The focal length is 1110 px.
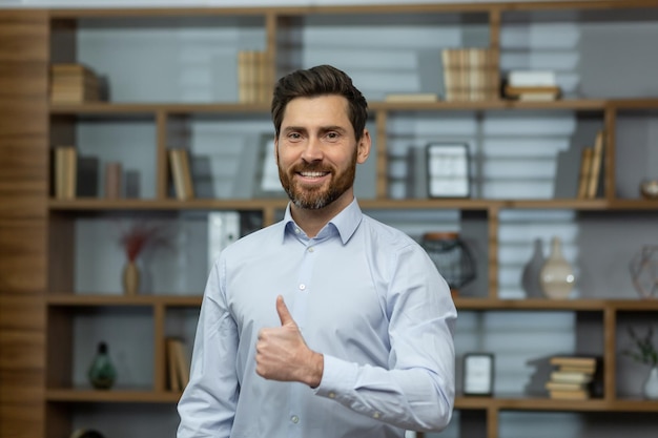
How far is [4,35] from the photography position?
4.75 m

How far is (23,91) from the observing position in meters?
4.73

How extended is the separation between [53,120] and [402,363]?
3354 millimetres

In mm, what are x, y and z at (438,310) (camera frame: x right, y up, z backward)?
(181, -151, -1833)

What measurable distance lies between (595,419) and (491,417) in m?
0.52

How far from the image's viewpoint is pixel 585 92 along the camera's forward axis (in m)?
4.78

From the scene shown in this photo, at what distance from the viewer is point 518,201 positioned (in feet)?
14.9

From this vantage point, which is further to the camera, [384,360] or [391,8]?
[391,8]

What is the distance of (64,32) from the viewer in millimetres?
4906

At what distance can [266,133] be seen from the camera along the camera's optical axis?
4895 mm

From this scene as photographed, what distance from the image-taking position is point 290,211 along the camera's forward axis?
1.96m

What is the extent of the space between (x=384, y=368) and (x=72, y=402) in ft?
11.0

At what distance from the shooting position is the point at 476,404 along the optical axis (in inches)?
177

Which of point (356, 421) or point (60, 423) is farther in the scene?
point (60, 423)

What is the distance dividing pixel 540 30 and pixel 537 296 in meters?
1.15

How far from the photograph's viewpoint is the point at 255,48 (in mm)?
4945

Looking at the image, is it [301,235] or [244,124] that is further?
[244,124]

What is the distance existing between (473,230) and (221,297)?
294 cm

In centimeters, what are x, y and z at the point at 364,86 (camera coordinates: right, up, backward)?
(15, 58, -487)

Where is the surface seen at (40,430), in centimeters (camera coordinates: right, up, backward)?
(-121, -89, -467)

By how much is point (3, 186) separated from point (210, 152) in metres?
0.90
